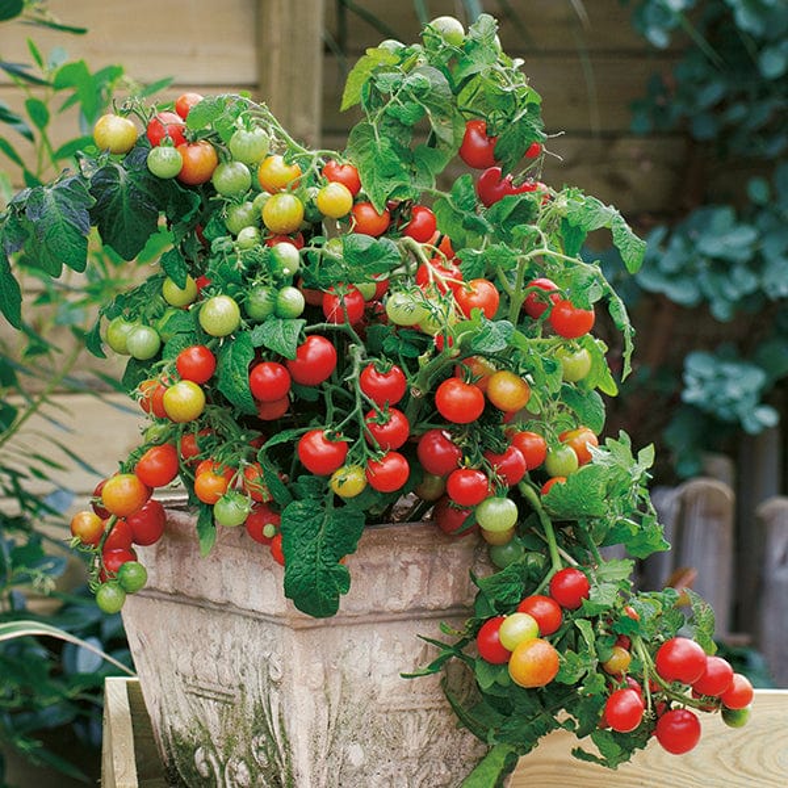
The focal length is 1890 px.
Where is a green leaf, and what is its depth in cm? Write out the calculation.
Location: (318, 554)
Edge pixels: (314, 616), (321, 502)
Apparent size = √((321 - 314)² + (616 - 502)²) = 114 px
Real size ≈ 6.5 cm
Depth = focal length × real size / apparent size = 1890 × 6.5 / 114 = 107.8 cm
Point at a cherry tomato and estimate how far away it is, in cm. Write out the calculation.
Location: (680, 661)
Edge pixels: (654, 657), (705, 663)
Apparent size = √((705 - 654)² + (663 - 657)²) = 51 px
Real size ≈ 3.0 cm
Depth = focal length × real size / apparent size = 1890 × 3.0 / 51 = 111.2 cm
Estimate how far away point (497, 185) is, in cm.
115.8
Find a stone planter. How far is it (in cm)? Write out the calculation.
Location: (300, 663)
Edge pixels: (131, 650), (436, 679)
Apparent size = √((436 - 131)² + (679 - 650)²) = 306 px
Real size ≈ 18.6 cm
Depth = focal length × real size / apparent size = 1890 × 18.6 / 306 = 114.9 cm
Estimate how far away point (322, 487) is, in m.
1.092
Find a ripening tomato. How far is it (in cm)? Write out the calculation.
Location: (313, 361)
Edge pixels: (297, 382), (327, 340)
Apparent size = √((327 - 297)² + (382 - 340)²) = 52 px
Real size ≈ 2.9 cm
Depth = focal length × real size / apparent size = 1890 × 2.9 / 52 = 105.4 cm
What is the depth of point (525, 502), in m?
1.166
